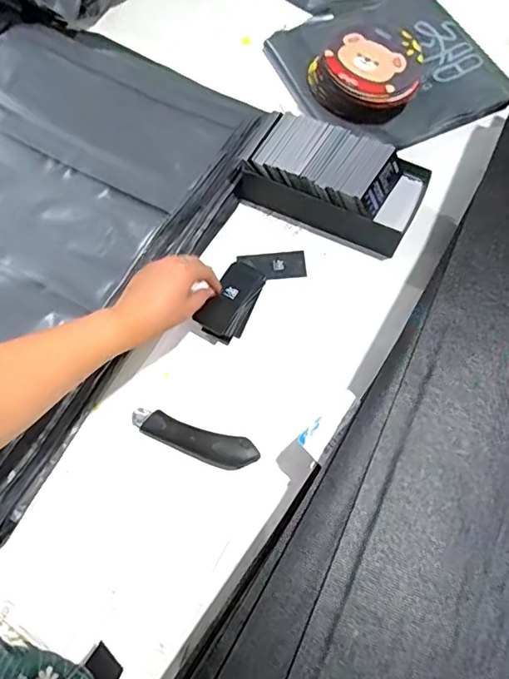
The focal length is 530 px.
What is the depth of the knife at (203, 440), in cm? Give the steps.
Opposite edges: (131, 420), (258, 460)
Actual size across the view: about 14.9 cm
Apparent size = sqrt((258 - 131)^2 + (460 - 420)^2) = 133 px
Depth = focal length * actual size / apparent size = 530 * 14.9 / 133 = 59.4 cm
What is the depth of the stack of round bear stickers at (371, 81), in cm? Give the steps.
Opposite edges: (306, 76), (422, 76)
Actual size across the view: about 16.5 cm
Apparent size = 422 - 306 = 116 px
Depth = focal length * actual size / apparent size = 530 * 16.5 / 116 = 75.4 cm
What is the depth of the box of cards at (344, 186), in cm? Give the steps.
Opposite edges: (254, 149), (415, 215)
Actual size across the view: about 22.6 cm
Apparent size = sqrt((415 - 254)^2 + (215 - 149)^2) = 174 px
Depth = focal length * actual size / apparent size = 530 * 22.6 / 174 = 68.8 cm
